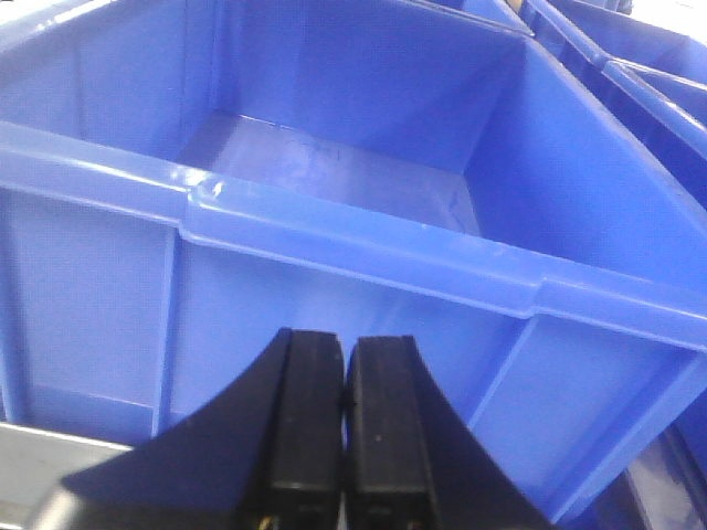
Query: Find a blue bin. Give the pixel, then the depth in centimetres. (Use N/A if it's out of view.)
Result: (x=365, y=237), 18.1 centimeters
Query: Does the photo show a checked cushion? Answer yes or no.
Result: no
Query: Camera-to-pixel (x=566, y=240) range?
Result: Relative to the camera, pixel (x=566, y=240) sits at a depth of 37.6 centimeters.
Query: How far into the scene is pixel (x=61, y=387), counting from the camera?
Result: Pixel (x=61, y=387) appears at a camera distance of 25.1 centimeters.
